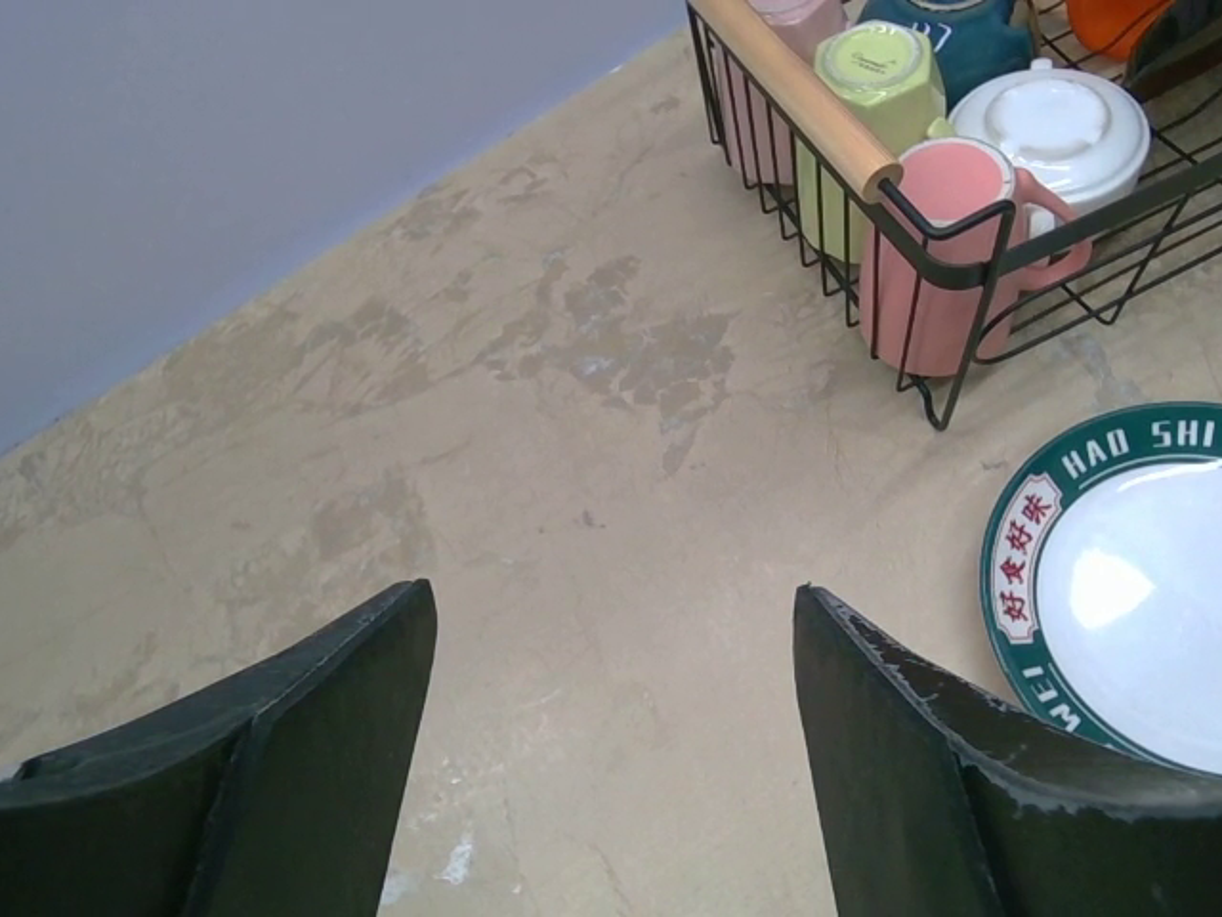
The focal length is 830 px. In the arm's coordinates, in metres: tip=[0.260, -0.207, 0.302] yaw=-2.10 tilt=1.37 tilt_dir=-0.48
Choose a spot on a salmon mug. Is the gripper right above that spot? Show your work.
Salmon mug: pixel (965, 176)
Where the gripper would land: (776, 809)
Error right in the image ≈ 0.119 m
Error up in the image ≈ 0.252 m
Image right, in the arm's axes = (cos(yaw), sin(yaw)) = (cos(-2.10), sin(-2.10)) = (-0.505, -0.863)
Image up, in the arm's axes = (-sin(yaw), cos(yaw)) = (0.863, -0.505)
Move = error right × image right + error up × image up = 0.119 × (-0.505, -0.863) + 0.252 × (0.863, -0.505) = (0.157, -0.230) m
New position = tip + move = (0.260, -0.207) + (0.157, -0.230) = (0.417, -0.437) m
Length of the move = √(0.157² + (-0.230)²) = 0.278 m
Lined up (within 0.02 m)? 0.278 ≥ 0.02, so no
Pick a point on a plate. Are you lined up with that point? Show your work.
Plate: pixel (1217, 568)
Where the gripper would land: (776, 809)
Error right in the image ≈ 0.216 m
Error up in the image ≈ 0.098 m
Image right, in the arm's axes = (cos(yaw), sin(yaw)) = (cos(-2.10), sin(-2.10)) = (-0.505, -0.863)
Image up, in the arm's axes = (-sin(yaw), cos(yaw)) = (0.863, -0.505)
Move = error right × image right + error up × image up = 0.216 × (-0.505, -0.863) + 0.098 × (0.863, -0.505) = (-0.025, -0.236) m
New position = tip + move = (0.260, -0.207) + (-0.025, -0.236) = (0.235, -0.443) m
Length of the move = √((-0.025)² + (-0.236)²) = 0.237 m
Lined up (within 0.02 m)? 0.237 ≥ 0.02, so no
